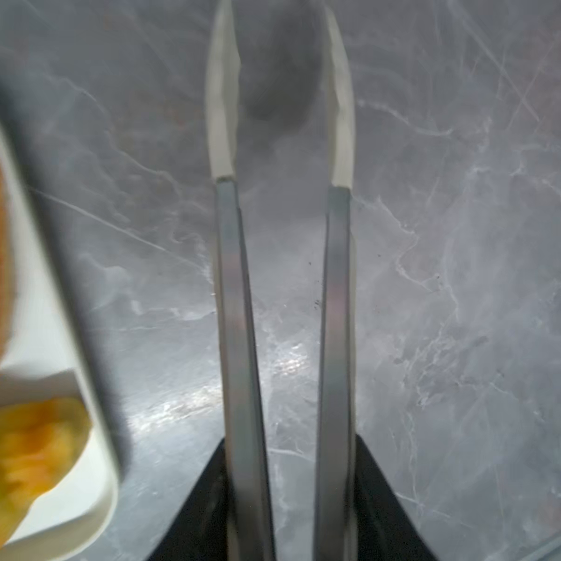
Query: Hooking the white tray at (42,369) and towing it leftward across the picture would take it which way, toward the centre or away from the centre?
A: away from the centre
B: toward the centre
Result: A
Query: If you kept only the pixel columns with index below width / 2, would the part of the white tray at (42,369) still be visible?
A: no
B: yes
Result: B
